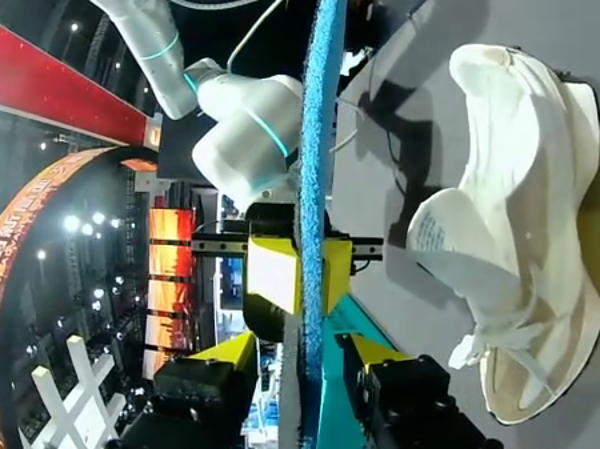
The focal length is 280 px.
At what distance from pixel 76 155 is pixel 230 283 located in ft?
16.49

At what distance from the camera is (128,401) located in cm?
511.8

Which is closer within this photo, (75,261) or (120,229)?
(75,261)

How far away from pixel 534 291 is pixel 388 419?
0.374 ft

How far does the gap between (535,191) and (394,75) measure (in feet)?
1.57

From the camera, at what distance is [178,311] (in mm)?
7060

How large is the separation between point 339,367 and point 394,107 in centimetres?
47.5

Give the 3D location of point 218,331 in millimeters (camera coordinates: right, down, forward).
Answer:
(-2305, 2950, 7249)

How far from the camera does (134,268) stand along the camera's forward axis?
6.87m

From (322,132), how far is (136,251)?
822.3 centimetres

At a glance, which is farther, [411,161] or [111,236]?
[111,236]

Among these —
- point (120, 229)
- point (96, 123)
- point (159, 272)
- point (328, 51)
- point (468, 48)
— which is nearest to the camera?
point (328, 51)

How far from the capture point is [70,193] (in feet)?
11.90

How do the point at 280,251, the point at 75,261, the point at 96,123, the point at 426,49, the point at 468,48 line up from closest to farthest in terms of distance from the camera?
the point at 280,251
the point at 468,48
the point at 426,49
the point at 96,123
the point at 75,261

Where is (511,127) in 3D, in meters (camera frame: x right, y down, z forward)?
(0.126, -0.060, 0.127)

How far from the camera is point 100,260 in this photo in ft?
17.98

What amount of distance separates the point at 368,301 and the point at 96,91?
19.453 feet

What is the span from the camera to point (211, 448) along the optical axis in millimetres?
56

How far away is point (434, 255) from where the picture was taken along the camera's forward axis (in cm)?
11.7

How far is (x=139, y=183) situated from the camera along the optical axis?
6.89 m

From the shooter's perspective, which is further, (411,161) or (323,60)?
(411,161)

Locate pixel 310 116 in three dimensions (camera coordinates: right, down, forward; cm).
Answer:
(0.2, -2.9, 7.1)

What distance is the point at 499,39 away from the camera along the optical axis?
20.6 centimetres
